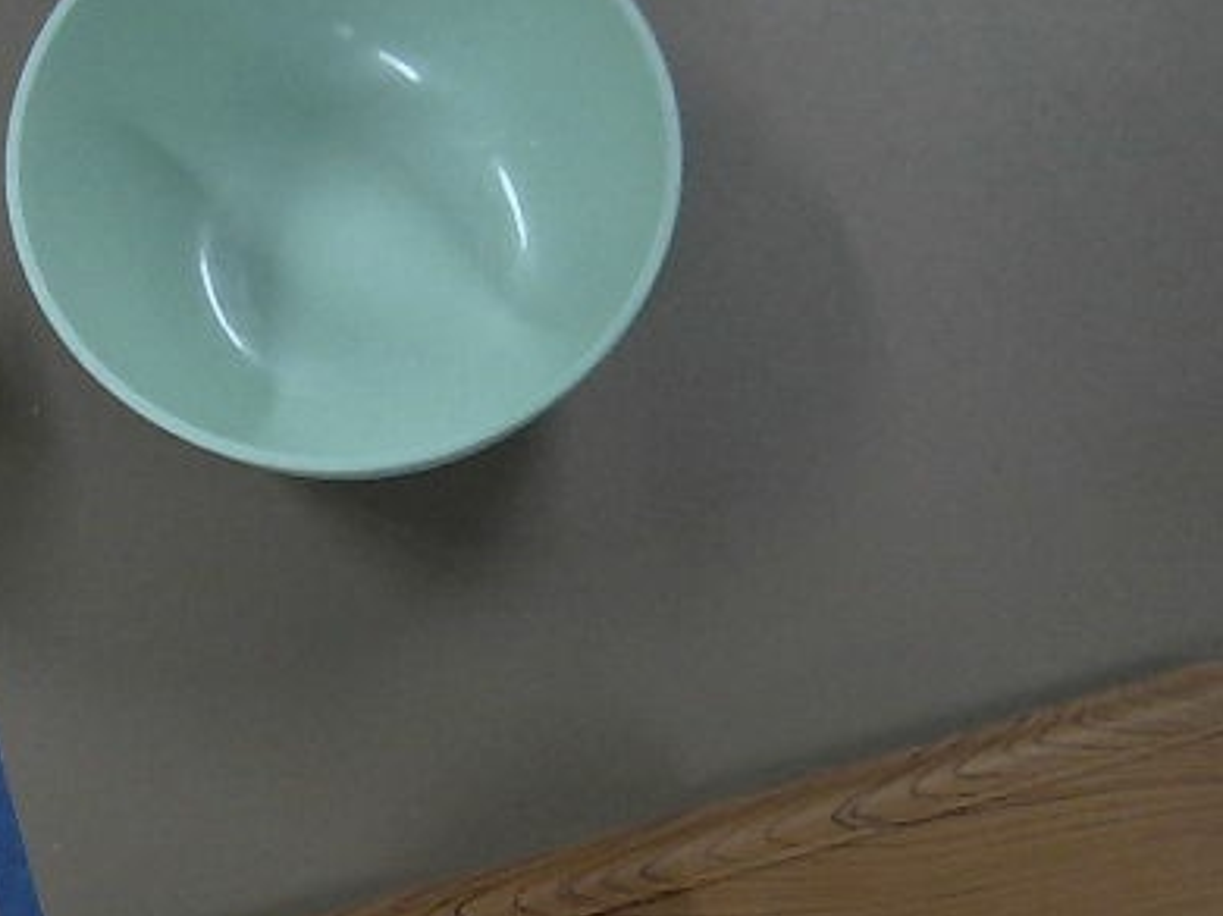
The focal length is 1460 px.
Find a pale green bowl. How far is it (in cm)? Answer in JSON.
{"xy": [343, 164], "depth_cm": 34.3}
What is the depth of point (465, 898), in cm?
30.2
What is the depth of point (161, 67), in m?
0.322
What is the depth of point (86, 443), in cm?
33.6
